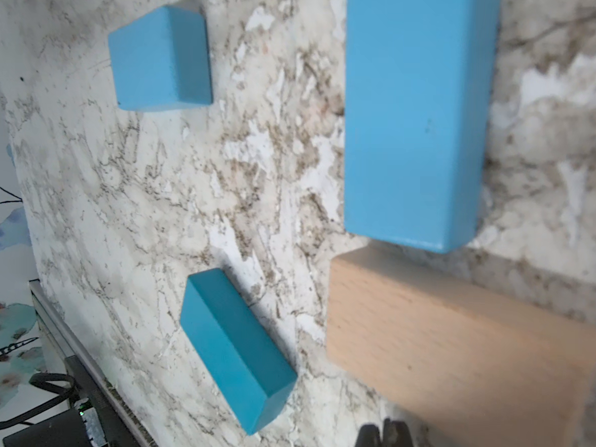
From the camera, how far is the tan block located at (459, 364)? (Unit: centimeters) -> 6.2 centimeters
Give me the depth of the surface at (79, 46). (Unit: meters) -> 0.253 meters
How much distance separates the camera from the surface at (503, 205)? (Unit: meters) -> 0.065 meters
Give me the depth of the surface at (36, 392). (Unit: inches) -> 24.5 inches
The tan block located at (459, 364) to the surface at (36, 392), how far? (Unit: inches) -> 29.2 inches
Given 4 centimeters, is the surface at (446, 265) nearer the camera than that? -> no
